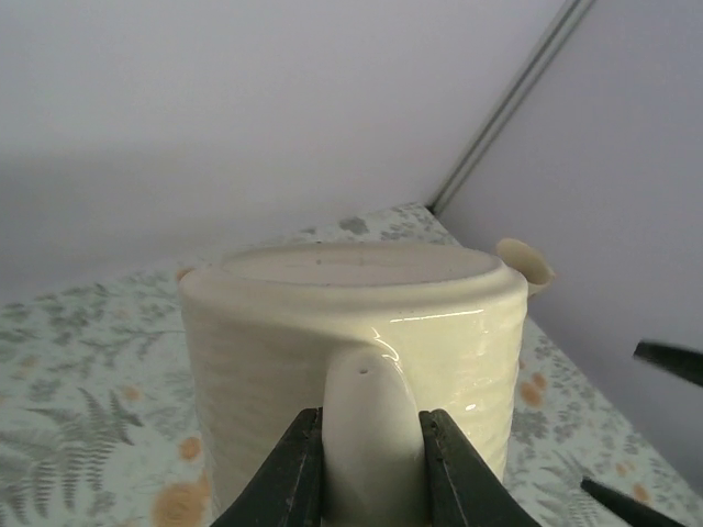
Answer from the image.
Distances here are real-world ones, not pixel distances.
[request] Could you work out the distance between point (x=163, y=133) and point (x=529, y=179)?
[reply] 62.8 cm
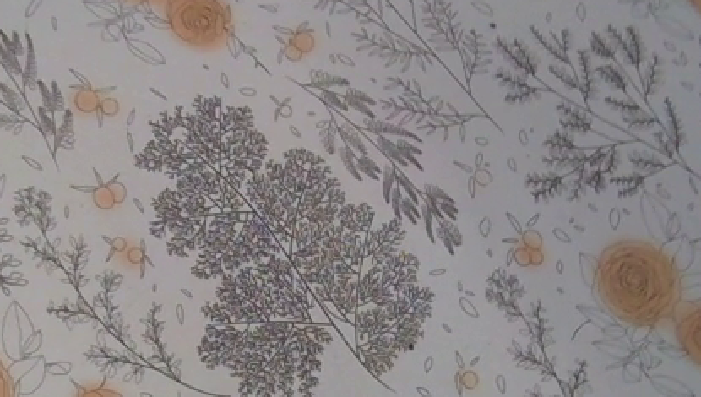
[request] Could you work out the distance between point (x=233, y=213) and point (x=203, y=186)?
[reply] 1.9 cm
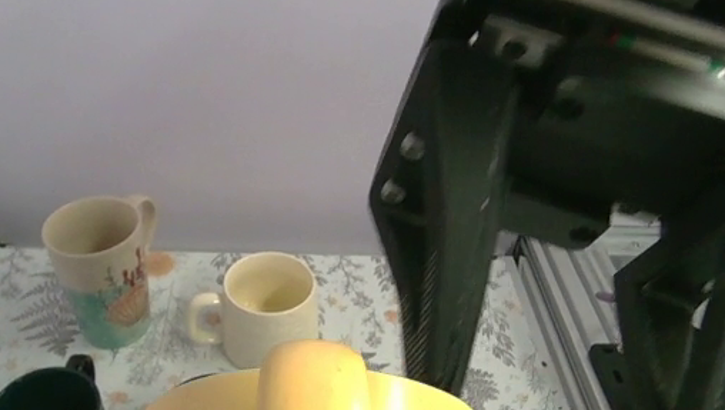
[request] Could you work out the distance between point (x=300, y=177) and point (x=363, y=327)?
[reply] 21.4 cm
